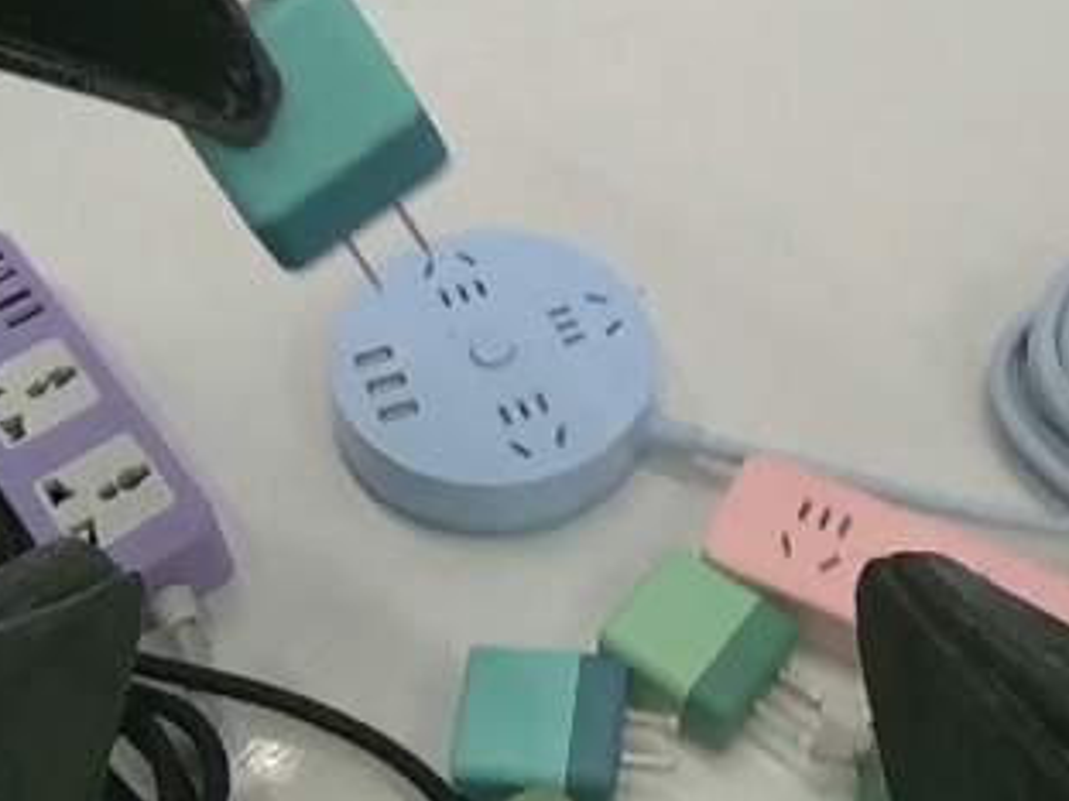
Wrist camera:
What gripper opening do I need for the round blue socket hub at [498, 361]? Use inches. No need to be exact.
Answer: ~4 inches
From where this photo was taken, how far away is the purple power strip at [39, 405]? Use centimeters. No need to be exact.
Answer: ~43 centimeters
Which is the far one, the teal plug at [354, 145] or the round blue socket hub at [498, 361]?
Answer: the round blue socket hub
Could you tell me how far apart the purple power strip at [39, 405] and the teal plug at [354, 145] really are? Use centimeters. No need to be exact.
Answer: ~21 centimeters
